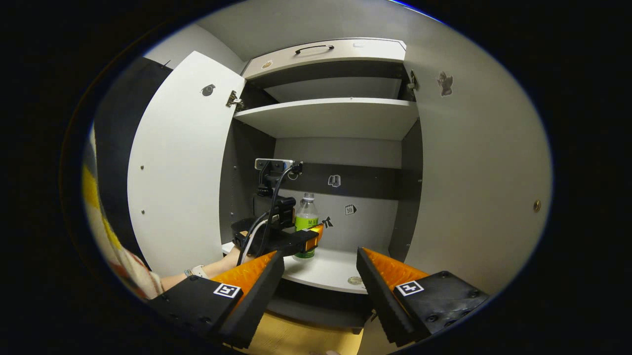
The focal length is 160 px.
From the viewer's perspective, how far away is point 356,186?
0.496 m

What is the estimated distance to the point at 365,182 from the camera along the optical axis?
0.488m

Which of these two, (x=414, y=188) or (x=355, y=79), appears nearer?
(x=414, y=188)

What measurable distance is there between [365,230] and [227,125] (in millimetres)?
554

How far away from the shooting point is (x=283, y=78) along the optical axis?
1.256ft

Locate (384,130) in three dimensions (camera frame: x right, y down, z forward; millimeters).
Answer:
(192, -165, 399)

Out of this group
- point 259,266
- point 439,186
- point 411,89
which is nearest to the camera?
point 259,266

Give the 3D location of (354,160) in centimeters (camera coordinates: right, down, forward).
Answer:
(12.2, -7.7, 49.9)

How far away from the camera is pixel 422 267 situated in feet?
0.508

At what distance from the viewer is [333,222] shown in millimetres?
517

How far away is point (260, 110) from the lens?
343mm

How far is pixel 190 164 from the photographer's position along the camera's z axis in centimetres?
27.2

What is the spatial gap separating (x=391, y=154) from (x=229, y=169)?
49.4 cm

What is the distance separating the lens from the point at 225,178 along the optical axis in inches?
15.28

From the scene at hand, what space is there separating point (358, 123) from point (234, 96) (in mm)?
362

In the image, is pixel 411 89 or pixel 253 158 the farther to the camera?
pixel 253 158

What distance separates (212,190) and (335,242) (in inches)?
17.02

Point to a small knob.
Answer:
(536, 205)
